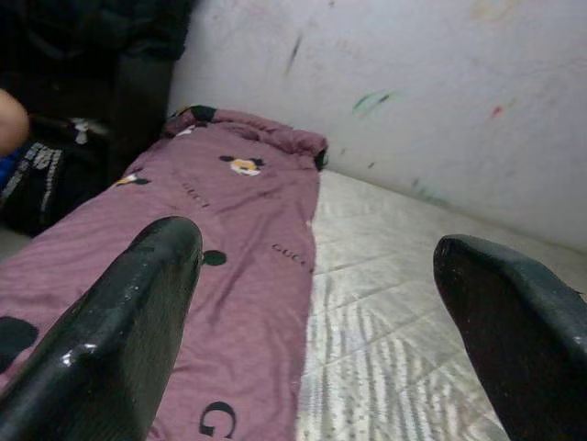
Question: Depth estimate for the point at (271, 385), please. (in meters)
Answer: 0.476

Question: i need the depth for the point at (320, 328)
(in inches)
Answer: 25.3

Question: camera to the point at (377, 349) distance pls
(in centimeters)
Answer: 63.9

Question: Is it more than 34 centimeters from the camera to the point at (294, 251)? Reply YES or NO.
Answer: YES

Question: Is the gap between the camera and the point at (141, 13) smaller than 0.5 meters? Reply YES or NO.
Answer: NO

